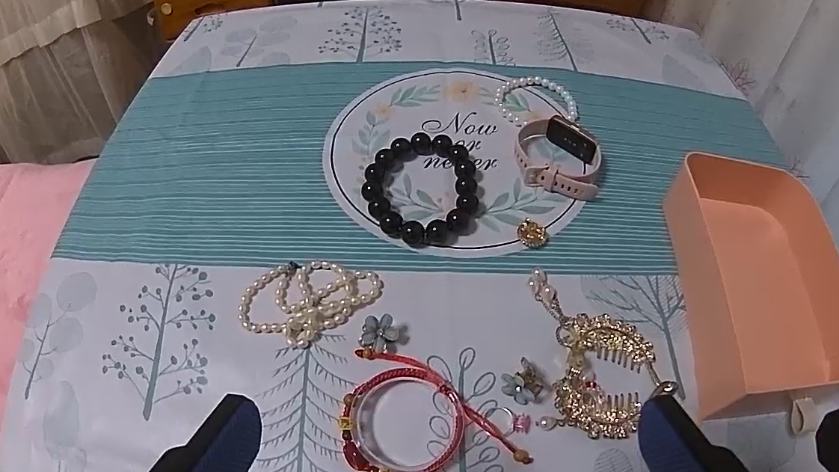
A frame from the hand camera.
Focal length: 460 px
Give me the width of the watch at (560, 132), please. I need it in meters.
0.067 meters.
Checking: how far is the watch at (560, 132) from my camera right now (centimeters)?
33.3 centimeters.
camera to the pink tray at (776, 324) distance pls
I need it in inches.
10.5 inches.
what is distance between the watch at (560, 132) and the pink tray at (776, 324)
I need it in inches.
8.6 inches.
